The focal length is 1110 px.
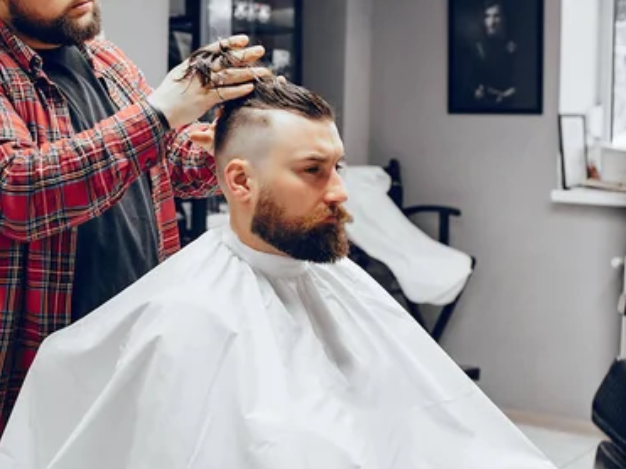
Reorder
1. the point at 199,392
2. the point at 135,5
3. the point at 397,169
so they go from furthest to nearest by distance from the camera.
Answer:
the point at 397,169
the point at 135,5
the point at 199,392

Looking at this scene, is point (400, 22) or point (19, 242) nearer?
point (19, 242)

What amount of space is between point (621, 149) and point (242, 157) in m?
3.13

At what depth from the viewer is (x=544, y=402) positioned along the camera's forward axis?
15.4ft

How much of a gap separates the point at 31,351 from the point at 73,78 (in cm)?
43

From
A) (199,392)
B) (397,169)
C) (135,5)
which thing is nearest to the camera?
(199,392)

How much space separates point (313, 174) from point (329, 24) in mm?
3353

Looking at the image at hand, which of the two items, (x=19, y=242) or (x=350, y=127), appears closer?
(x=19, y=242)

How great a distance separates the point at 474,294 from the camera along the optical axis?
4810 millimetres

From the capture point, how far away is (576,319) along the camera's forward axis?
4.56 metres

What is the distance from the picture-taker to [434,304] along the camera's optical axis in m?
4.49

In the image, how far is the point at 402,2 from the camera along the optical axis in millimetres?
4940

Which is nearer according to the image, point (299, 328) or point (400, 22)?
point (299, 328)

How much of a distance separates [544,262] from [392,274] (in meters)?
0.71

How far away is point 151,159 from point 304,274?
343 millimetres

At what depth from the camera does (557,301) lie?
4.61 m

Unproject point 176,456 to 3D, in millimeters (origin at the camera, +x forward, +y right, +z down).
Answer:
(1466, -178, 289)

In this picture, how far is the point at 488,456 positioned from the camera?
1.57m

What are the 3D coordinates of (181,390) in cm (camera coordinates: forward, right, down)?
(152, -18, 21)

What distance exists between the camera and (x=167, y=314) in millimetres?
1597

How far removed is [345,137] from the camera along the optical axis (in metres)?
4.98

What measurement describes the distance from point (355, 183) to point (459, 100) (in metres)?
0.63

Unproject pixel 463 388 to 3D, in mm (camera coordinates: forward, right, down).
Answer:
(1685, 227, 233)
